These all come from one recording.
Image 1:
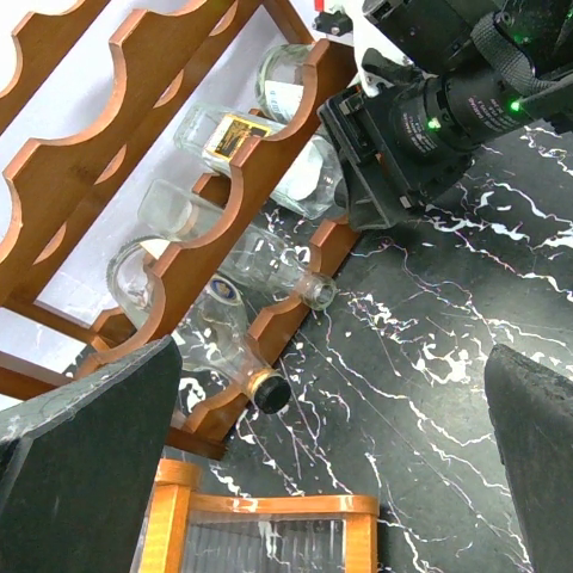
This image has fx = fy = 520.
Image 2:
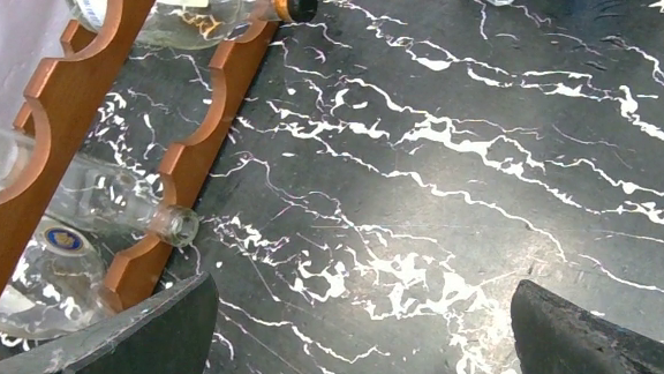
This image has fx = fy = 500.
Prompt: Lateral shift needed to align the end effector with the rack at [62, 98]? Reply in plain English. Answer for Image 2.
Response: Seen from the wrist camera, the rack at [62, 98] is offset from the fingertips by 18.0 cm to the left.

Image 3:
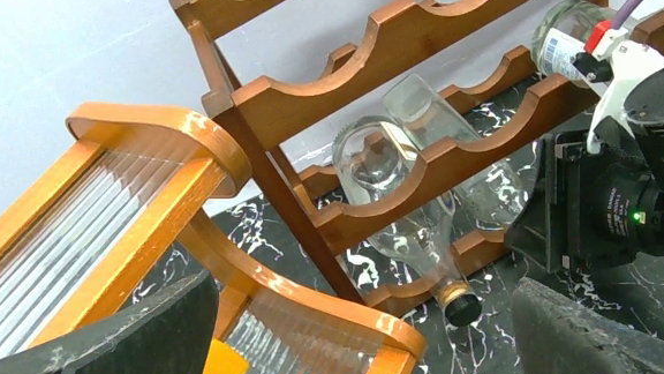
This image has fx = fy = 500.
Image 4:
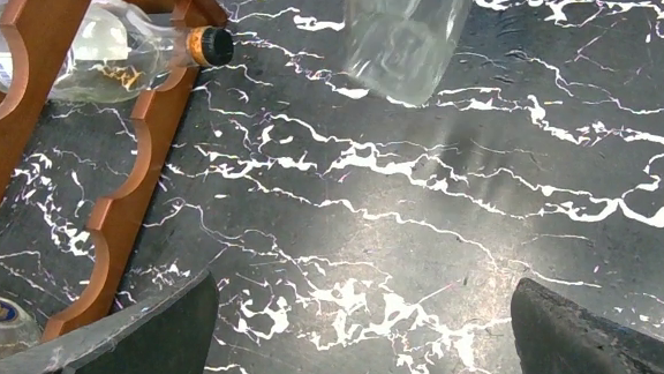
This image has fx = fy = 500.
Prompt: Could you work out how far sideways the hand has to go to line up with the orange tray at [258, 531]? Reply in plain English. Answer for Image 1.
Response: Laterally, the orange tray at [258, 531] lies away from the gripper tips by 5.8 cm to the left.

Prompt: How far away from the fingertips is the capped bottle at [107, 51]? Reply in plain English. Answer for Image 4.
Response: The gap between the jaw tips and the capped bottle at [107, 51] is about 43.2 cm.

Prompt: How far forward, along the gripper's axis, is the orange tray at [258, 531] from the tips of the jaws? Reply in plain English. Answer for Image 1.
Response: Along where the gripper points, the separation between its tips and the orange tray at [258, 531] is 2.9 cm.

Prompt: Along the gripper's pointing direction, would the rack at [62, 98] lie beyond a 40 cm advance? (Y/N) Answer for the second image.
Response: N.

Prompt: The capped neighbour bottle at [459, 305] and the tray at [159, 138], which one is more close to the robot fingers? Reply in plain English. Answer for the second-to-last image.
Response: Given the capped neighbour bottle at [459, 305] and the tray at [159, 138], the closer one to the gripper is the tray.

